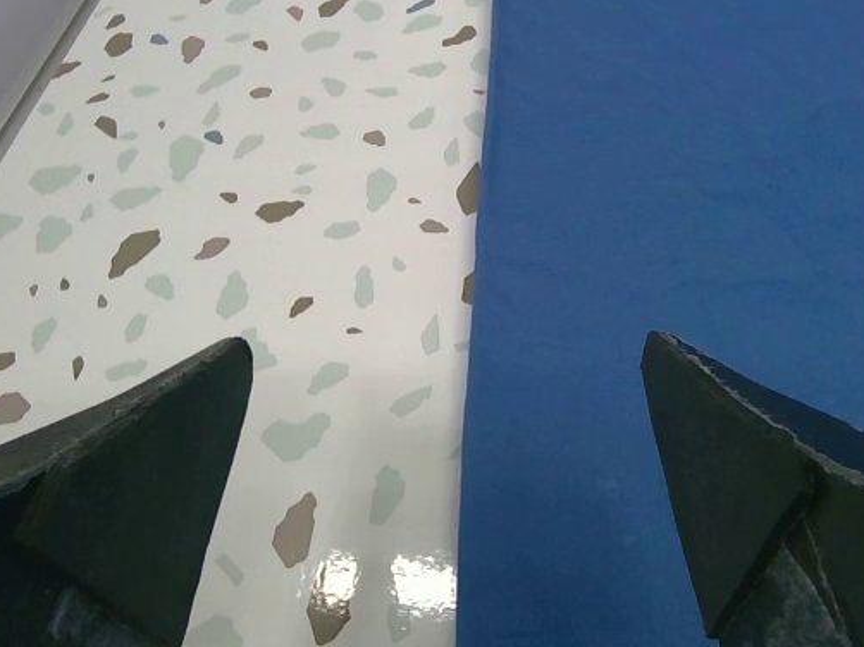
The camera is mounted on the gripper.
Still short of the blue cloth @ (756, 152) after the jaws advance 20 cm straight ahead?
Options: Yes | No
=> No
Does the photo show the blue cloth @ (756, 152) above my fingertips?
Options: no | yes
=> yes
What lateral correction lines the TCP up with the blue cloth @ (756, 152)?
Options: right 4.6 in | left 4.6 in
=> right 4.6 in
